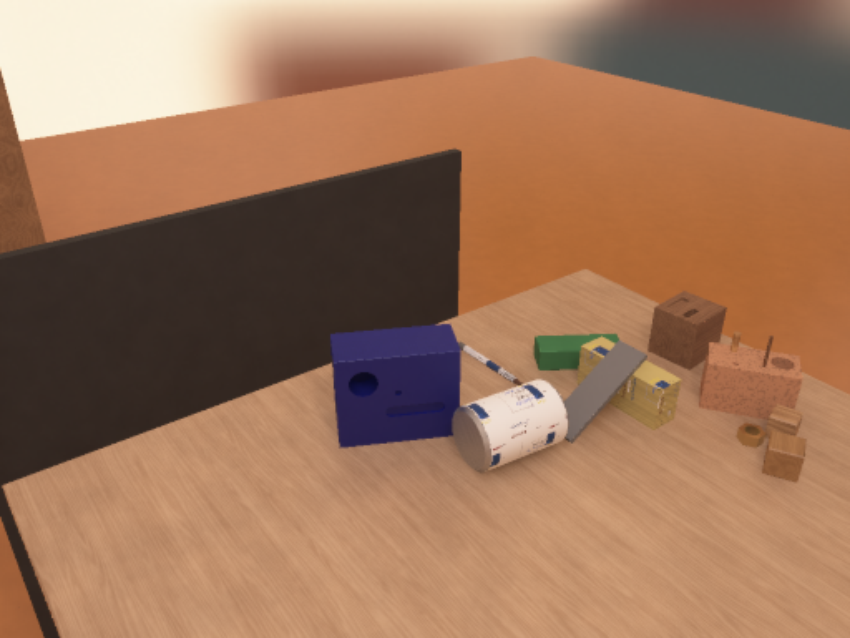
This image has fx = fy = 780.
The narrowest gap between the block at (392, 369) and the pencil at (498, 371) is 92 mm.
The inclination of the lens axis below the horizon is 30 degrees.
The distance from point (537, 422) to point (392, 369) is 164 mm.
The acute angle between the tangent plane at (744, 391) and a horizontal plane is 90 degrees.
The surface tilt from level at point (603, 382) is 31 degrees.
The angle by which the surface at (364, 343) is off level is 0 degrees.
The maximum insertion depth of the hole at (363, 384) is 29 mm.
